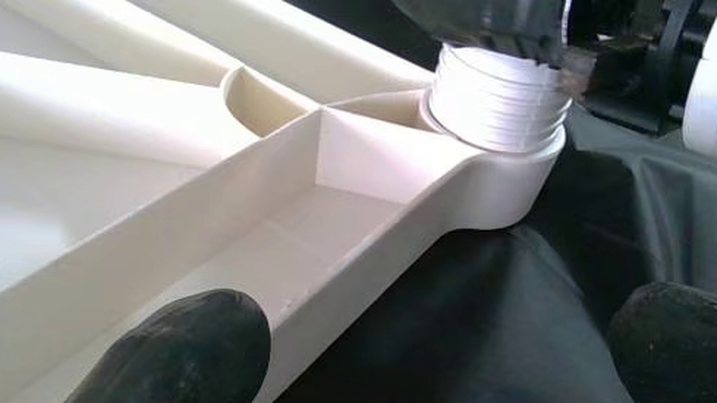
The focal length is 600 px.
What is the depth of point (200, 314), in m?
0.08
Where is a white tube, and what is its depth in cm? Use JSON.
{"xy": [505, 104], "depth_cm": 18.3}
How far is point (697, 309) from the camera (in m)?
0.08
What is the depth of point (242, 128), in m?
0.19
